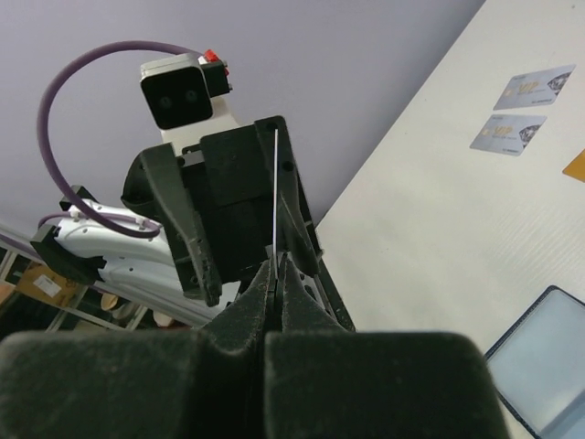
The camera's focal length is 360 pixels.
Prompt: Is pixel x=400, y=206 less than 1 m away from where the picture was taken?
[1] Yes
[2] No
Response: [1] Yes

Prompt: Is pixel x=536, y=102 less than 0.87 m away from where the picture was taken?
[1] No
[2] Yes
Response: [2] Yes

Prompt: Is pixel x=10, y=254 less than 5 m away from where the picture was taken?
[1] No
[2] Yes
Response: [2] Yes

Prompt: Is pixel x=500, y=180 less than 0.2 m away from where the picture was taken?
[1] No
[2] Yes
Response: [1] No

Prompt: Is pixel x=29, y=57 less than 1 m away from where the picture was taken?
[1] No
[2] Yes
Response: [2] Yes

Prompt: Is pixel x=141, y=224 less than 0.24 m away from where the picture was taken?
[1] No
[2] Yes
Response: [1] No

